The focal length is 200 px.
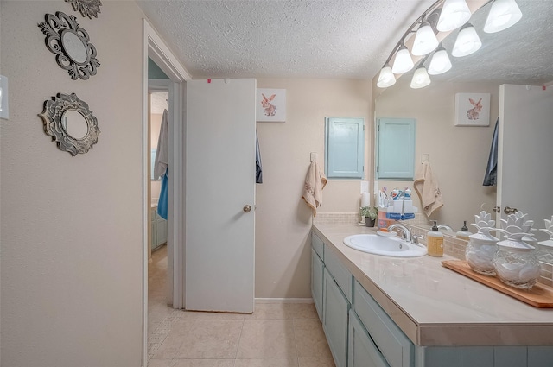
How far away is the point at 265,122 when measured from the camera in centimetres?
196

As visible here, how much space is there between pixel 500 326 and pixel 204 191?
5.99 ft

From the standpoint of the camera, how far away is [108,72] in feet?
3.10

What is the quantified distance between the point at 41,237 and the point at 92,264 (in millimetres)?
260

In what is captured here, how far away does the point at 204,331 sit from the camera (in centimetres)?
159

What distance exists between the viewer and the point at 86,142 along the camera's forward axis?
0.83m

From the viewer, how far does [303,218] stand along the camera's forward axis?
197 cm

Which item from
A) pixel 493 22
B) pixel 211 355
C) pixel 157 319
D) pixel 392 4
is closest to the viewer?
pixel 493 22

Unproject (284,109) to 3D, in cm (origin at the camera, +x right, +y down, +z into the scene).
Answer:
(8, -74, 194)

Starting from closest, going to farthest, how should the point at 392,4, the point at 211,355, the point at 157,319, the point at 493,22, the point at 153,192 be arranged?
the point at 493,22, the point at 392,4, the point at 211,355, the point at 157,319, the point at 153,192

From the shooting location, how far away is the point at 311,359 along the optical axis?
1.34 m

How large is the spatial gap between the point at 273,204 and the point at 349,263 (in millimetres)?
1055

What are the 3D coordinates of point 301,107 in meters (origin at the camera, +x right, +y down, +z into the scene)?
(0.26, -0.76, 1.96)

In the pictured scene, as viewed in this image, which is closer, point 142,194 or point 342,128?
point 142,194

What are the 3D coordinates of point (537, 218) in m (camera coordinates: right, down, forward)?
(1.06, 0.14, 0.79)

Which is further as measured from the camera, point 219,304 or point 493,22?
point 219,304

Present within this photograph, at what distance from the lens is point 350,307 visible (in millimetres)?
1036

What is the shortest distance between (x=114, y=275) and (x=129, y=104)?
91 centimetres

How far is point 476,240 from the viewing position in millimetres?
833

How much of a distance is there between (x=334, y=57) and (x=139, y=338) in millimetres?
2412

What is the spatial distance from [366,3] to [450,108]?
78 cm

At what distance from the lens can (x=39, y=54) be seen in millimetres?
667

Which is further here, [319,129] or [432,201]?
[319,129]
